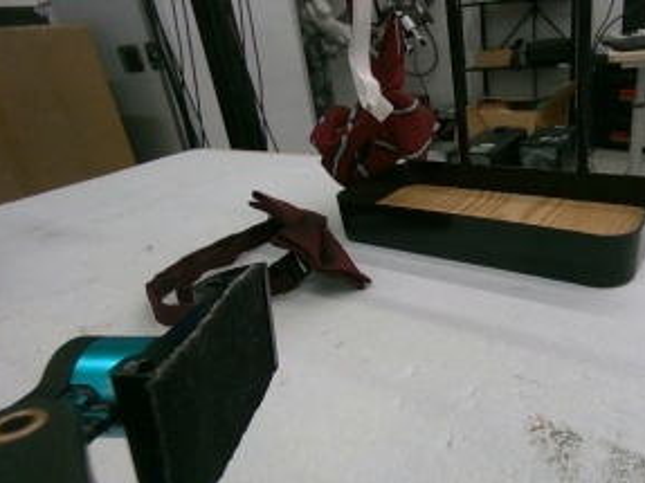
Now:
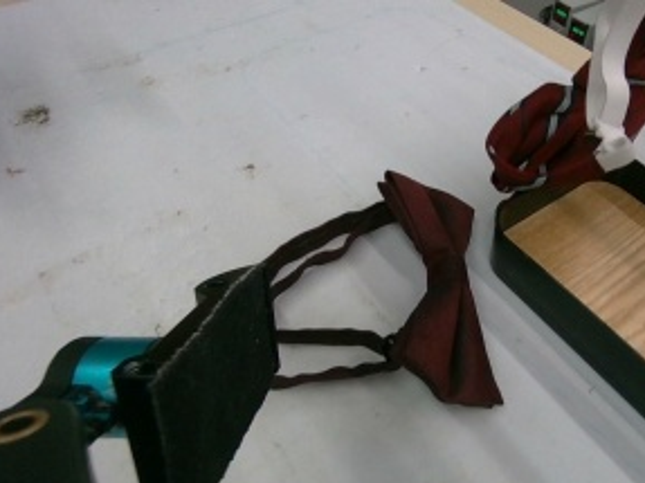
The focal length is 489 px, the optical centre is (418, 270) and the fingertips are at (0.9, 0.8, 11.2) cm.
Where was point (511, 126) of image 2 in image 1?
[322, 131]
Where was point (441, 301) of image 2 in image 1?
[307, 228]
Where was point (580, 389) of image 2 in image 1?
[426, 266]
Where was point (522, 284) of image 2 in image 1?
[371, 227]
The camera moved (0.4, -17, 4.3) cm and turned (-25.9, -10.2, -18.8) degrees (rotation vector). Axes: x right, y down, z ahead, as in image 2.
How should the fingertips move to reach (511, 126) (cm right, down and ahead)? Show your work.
Match in image 1: (322, 131)
Lens distortion: small
Corrected for the turn = (322, 131) rotated by (25.9, 10.2, 18.8) degrees = (503, -177)
Shift in y = -177 - 126 = -303 px
Pixels from centre = -177 - 270 = -447 px
Depth = (focal length * move down - pixels from centre * move ahead) / shift = (489 * (-17) - (-447) * 4.3) / (-303) = (-8313 - (-1922.1)) / (-303) = -6390.9 / (-303) = 21.1 cm
Right of the camera = (x - centre x) * depth / focal length = (511 - 418) * 21.1 / 489 = 4.0 cm
Down from the camera = (y - centre y) * depth / focal length = (126 - 270) * 21.1 / 489 = -6.2 cm
From the fingertips = (right, down, depth) - fingertips = (4.0, -6.2, 21.1) - (0.9, 0.8, 11.2) = (3.1, -7.0, 9.9) cm
Between the fingers? no
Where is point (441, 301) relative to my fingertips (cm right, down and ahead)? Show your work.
Match in image 1: (307, 228)
Lens distortion: small
Corrected for the turn = (307, 228) rotated by (25.9, 10.2, 18.8) degrees = (447, -40)
Shift in y = -40 - 301 = -341 px
Pixels from centre = -40 - 270 = -310 px
Depth = (focal length * move down - pixels from centre * move ahead) / shift = (489 * (-17) - (-310) * 4.3) / (-341) = (-8313 - (-1333)) / (-341) = -6980 / (-341) = 20.5 cm
Right of the camera = (x - centre x) * depth / focal length = (441 - 418) * 20.5 / 489 = 1.0 cm
Down from the camera = (y - centre y) * depth / focal length = (301 - 270) * 20.5 / 489 = 1.3 cm
From the fingertips = (right, down, depth) - fingertips = (1.0, 1.3, 20.5) - (0.9, 0.8, 11.2) = (0.1, 0.5, 9.3) cm
Between the fingers? no
